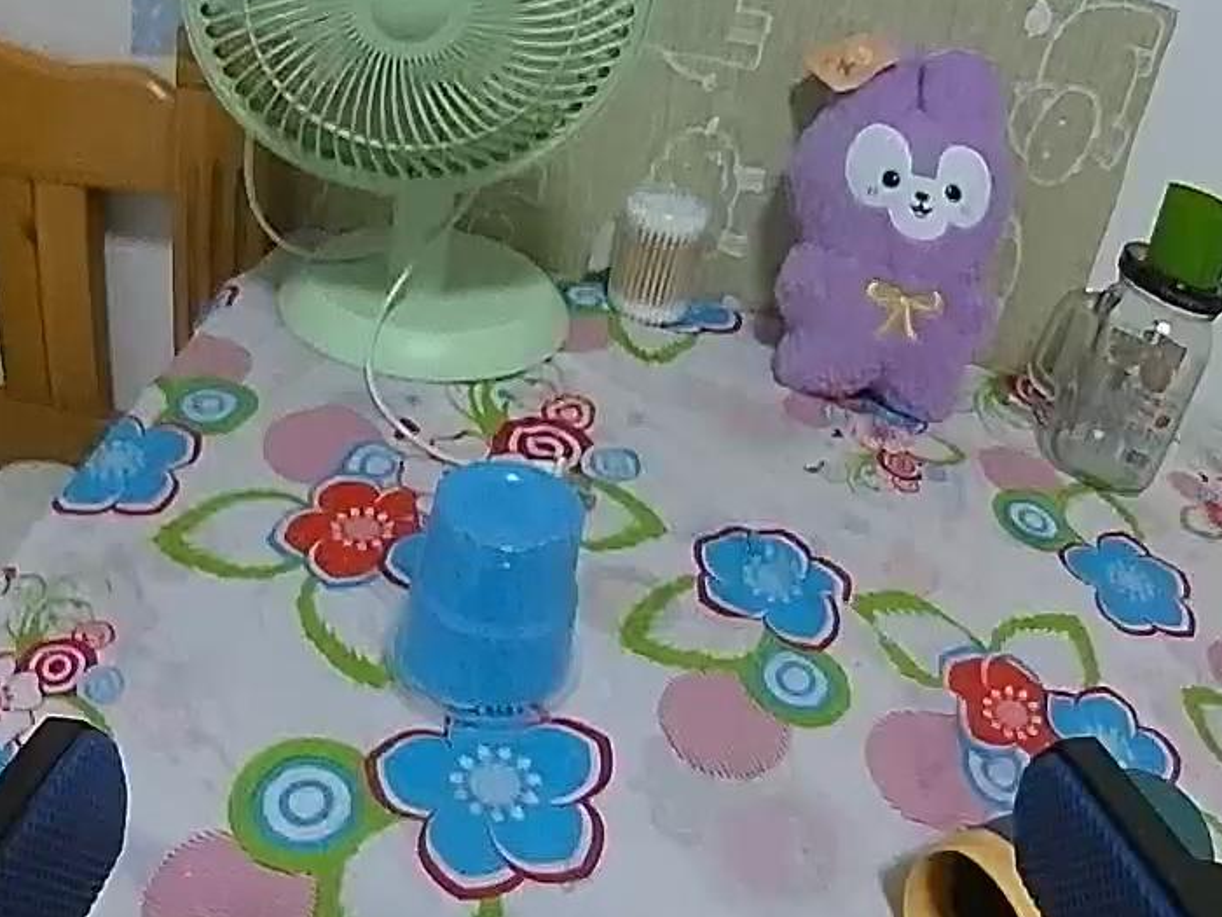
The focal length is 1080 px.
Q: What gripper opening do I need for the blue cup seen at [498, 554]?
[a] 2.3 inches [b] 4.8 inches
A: a
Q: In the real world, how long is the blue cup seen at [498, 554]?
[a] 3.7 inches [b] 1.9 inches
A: a
